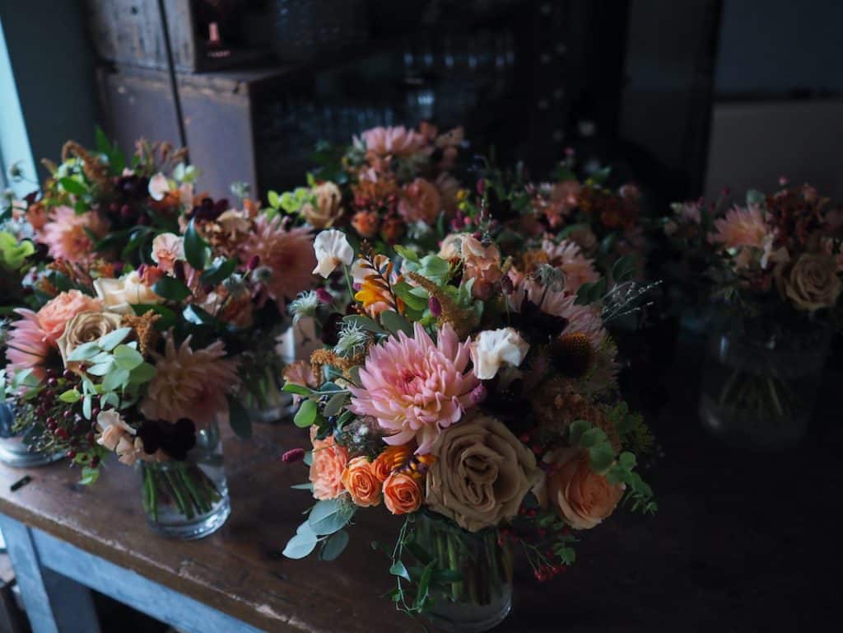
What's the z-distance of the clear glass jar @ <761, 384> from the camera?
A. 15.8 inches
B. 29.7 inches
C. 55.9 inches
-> C
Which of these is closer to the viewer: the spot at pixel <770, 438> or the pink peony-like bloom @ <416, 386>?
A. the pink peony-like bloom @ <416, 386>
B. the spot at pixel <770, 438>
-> A
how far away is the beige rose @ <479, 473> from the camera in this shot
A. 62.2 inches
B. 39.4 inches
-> B
